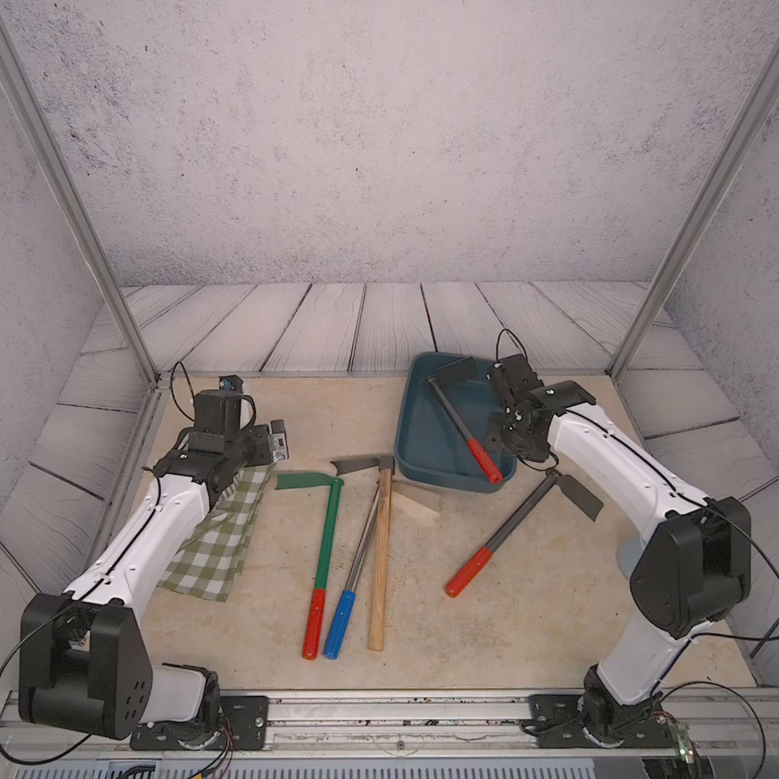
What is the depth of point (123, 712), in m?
0.423
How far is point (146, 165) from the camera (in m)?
0.889
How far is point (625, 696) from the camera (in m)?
0.620
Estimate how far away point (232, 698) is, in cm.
76.6
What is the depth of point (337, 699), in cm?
78.0
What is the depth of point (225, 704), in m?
0.761
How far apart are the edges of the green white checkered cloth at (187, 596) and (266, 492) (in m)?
0.236
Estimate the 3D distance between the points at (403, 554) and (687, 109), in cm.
91.0
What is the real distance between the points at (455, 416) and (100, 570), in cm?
78.2
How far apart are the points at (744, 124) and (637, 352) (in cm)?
49.7
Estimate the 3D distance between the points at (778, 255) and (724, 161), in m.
0.204
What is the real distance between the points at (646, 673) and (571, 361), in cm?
83.8
